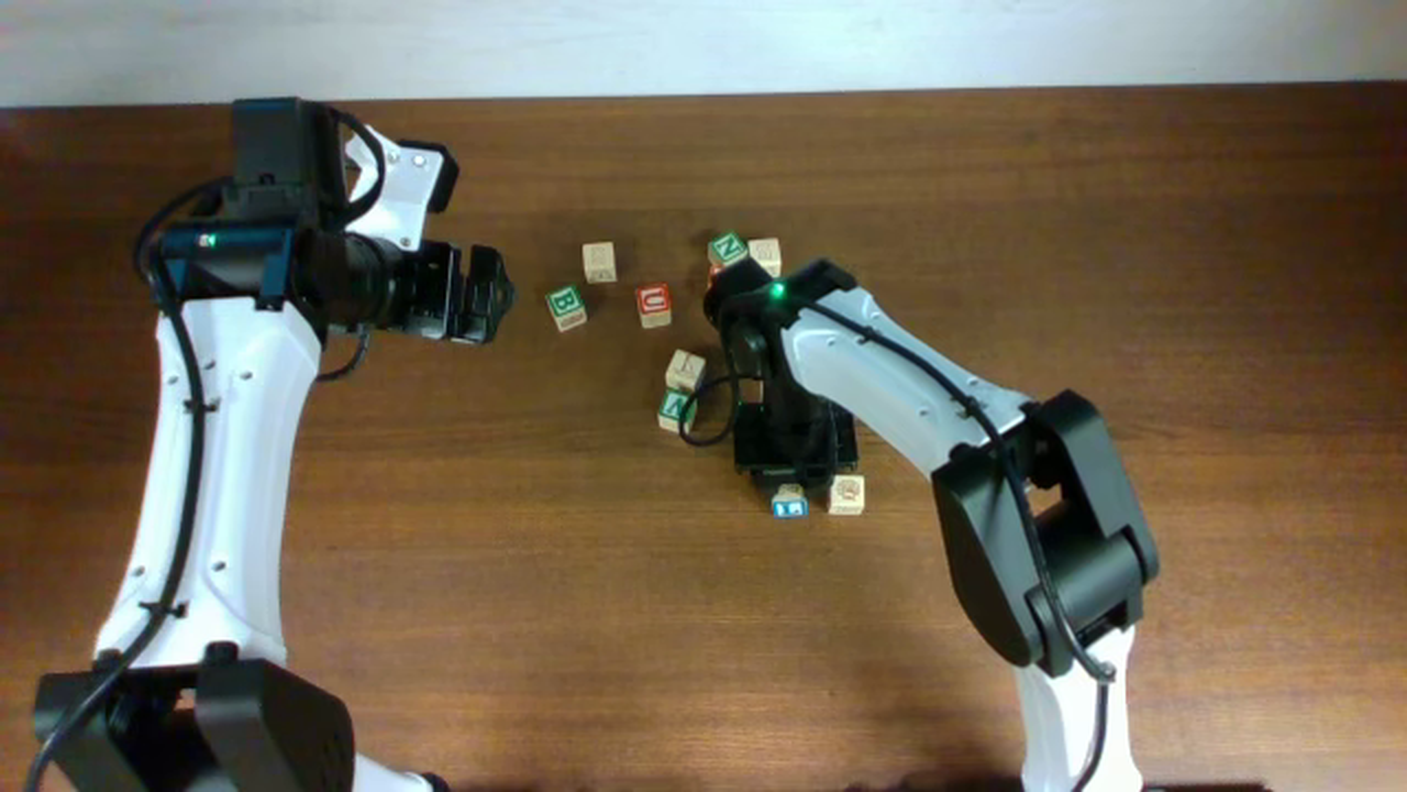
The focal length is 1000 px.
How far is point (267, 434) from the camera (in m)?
0.472
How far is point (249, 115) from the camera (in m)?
0.558
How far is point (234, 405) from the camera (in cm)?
46.4
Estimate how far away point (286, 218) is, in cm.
51.3
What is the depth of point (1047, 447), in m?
0.550
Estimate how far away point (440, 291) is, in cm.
67.2
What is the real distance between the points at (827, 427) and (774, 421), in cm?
4.6
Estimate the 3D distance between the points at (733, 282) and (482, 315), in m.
0.196
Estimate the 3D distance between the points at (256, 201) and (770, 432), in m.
0.408
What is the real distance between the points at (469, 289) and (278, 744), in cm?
35.2
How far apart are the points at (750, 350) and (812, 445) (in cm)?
14.5
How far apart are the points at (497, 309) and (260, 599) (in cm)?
33.4
